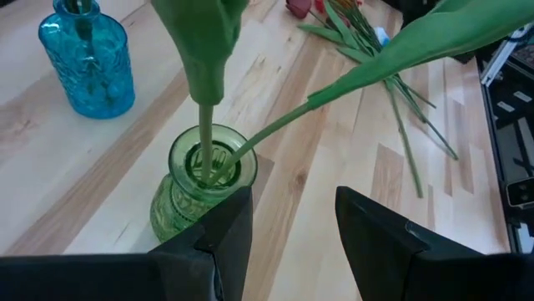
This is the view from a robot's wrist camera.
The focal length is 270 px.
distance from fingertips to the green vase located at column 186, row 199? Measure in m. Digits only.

0.065

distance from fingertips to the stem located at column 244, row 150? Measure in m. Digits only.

0.046

